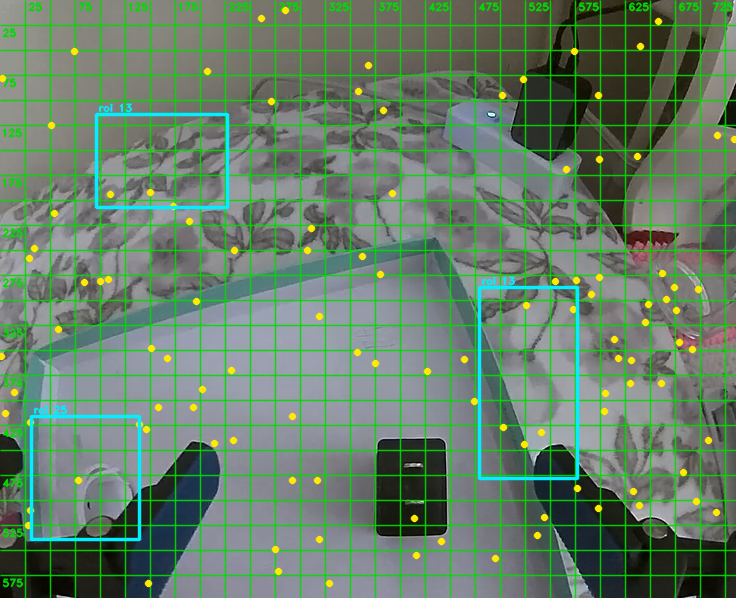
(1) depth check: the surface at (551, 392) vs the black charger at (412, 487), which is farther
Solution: It's the surface at (551, 392).
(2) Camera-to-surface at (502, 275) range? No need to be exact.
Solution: It's about 235 millimeters away.
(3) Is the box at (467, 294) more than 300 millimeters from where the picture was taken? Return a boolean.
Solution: false
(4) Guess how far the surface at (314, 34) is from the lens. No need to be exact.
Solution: It's 356 millimeters away.
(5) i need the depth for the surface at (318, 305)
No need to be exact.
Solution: It's 227 millimeters away.
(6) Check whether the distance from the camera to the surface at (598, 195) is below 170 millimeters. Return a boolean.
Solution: false
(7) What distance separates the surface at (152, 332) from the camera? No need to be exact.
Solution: Maybe 217 millimeters.
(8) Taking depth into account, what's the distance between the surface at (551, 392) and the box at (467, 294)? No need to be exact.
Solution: 74 millimeters or so.
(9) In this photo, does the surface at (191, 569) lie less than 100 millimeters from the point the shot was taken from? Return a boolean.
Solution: false
